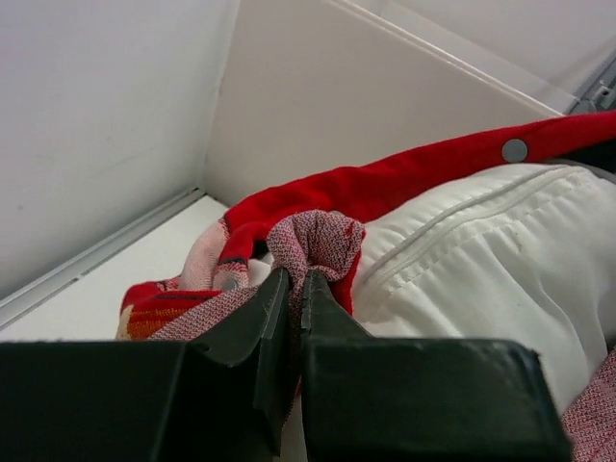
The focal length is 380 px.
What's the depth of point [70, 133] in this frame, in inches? 23.1 in
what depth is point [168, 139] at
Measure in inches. 33.0 in
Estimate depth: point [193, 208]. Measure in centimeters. 96.6 cm
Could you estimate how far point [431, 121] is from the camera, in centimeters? 78.0 cm
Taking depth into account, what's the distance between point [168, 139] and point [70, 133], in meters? 0.265 m
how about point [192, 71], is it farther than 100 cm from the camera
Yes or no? No
